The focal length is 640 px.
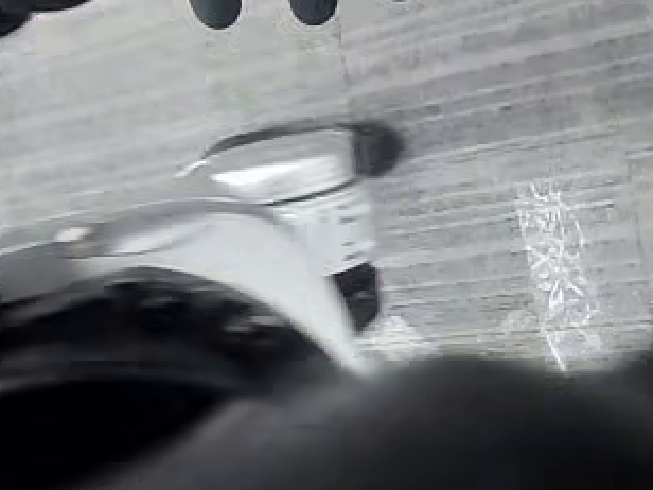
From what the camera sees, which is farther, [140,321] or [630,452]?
[140,321]

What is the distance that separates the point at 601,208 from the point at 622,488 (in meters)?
0.59

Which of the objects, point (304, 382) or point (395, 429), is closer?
point (395, 429)

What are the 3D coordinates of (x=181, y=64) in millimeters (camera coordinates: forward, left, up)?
(684, 159, 198)

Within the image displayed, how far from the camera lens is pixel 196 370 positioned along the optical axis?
0.440 ft

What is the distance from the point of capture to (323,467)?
0.06 meters

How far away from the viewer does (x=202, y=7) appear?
0.615ft

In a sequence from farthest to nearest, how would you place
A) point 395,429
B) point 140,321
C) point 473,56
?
1. point 473,56
2. point 140,321
3. point 395,429

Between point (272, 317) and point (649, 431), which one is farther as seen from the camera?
point (272, 317)

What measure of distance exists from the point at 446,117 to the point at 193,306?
20.82 inches

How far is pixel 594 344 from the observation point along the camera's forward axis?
62.8 centimetres

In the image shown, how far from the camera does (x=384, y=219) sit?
0.66m

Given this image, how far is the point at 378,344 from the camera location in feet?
2.19

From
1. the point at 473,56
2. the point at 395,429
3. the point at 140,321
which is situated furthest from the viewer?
the point at 473,56

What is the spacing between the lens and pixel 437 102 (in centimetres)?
63.5

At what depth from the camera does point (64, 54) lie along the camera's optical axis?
71.1cm

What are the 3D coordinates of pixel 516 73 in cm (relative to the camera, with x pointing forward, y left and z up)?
(61.9, -17.7, 16.2)

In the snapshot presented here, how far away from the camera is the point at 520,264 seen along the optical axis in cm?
63.6

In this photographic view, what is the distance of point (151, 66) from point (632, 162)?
0.49 metres

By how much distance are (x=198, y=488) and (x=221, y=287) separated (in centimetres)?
10.6

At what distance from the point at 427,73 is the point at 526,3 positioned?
107mm

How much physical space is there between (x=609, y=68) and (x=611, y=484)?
0.61m

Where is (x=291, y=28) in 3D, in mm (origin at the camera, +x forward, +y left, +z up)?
(657, 36, 224)
